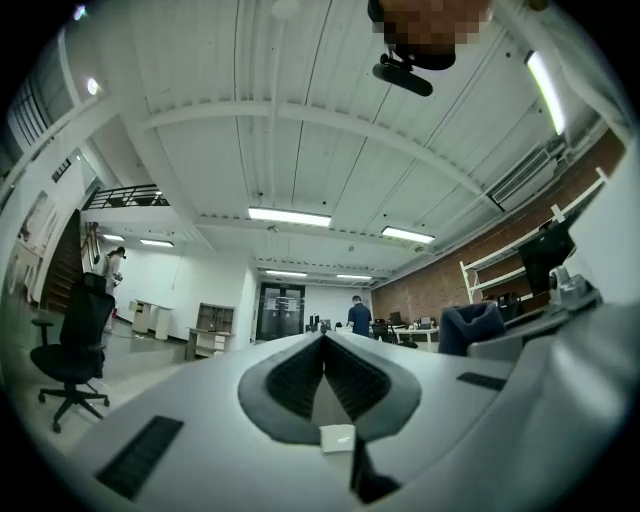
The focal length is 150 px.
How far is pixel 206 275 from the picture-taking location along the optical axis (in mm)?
3278

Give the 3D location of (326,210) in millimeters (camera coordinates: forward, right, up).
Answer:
(2569, 119, 827)

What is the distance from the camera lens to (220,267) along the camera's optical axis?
11.349 ft

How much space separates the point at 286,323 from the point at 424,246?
4783 mm

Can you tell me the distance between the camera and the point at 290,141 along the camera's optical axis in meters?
1.469

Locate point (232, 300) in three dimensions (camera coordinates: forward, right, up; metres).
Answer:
(3.219, -2.078, -1.030)

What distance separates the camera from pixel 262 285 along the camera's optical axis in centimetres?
503.0

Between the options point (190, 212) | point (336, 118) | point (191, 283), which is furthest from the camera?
point (191, 283)

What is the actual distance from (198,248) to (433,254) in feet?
21.130

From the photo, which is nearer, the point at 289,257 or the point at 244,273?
the point at 244,273

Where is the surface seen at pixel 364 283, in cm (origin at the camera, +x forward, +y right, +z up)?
(555.1, 170.7, -99.8)

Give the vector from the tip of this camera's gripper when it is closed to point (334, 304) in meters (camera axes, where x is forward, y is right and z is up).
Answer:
(4.993, 0.508, -1.598)

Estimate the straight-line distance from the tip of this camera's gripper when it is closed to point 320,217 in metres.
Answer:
2.099

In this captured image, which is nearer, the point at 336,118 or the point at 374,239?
the point at 336,118

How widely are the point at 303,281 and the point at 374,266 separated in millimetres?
2537

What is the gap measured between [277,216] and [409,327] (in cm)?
462.4

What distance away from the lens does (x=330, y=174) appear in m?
1.904

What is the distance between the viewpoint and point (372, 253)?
4117 mm

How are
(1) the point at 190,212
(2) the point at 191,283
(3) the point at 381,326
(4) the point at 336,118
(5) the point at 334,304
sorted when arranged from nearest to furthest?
1. (4) the point at 336,118
2. (1) the point at 190,212
3. (2) the point at 191,283
4. (3) the point at 381,326
5. (5) the point at 334,304

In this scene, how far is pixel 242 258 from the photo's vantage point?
3.714 metres

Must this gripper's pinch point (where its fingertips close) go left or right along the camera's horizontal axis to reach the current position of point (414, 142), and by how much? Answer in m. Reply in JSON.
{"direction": "right", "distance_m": 1.108}

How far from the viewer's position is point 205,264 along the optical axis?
3.380 m

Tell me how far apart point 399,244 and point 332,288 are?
3000 mm

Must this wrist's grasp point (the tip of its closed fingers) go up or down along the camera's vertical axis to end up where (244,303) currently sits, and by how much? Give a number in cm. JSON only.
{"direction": "down", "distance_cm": 113.4}

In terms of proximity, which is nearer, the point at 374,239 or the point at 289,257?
the point at 374,239

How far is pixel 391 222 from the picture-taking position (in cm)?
281.4

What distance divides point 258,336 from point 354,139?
540.3 cm
